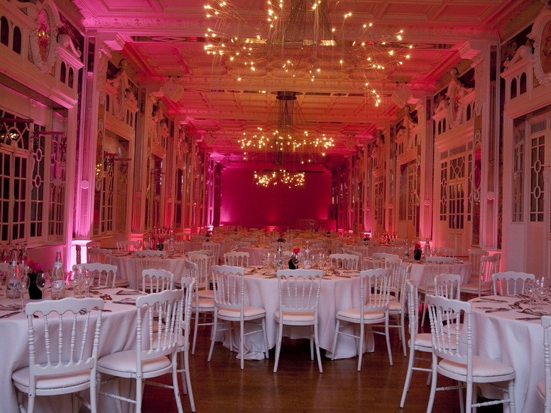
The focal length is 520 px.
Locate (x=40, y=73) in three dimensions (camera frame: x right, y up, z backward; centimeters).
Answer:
(-338, 191, -745)

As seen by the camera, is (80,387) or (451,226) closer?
(80,387)

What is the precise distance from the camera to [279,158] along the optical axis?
15.1 m

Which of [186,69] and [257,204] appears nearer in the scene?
[186,69]

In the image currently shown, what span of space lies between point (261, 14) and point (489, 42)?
4.16 m

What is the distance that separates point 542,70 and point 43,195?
8084 millimetres

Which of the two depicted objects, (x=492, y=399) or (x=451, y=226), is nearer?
(x=492, y=399)

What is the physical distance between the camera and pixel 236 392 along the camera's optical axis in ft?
15.0

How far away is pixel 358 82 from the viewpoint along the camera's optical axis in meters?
12.0

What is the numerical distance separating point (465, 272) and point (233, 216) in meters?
26.4

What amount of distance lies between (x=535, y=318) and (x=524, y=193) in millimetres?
5438

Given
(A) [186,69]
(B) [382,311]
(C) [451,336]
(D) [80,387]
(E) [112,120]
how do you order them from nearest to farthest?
(D) [80,387]
(C) [451,336]
(B) [382,311]
(E) [112,120]
(A) [186,69]

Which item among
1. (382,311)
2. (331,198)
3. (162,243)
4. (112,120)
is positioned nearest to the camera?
(382,311)

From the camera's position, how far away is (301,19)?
478cm

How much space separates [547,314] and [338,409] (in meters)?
1.79

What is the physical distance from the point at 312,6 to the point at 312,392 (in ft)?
11.4

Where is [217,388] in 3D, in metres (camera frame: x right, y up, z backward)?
(-0.52, -1.64, -4.67)

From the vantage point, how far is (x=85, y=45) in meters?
9.33

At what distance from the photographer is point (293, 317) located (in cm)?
529

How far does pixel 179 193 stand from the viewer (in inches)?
739

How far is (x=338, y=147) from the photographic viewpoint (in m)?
24.8

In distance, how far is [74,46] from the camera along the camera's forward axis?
8.76 metres

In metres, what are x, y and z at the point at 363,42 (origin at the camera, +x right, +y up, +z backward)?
(1.05, 1.94, -6.12)
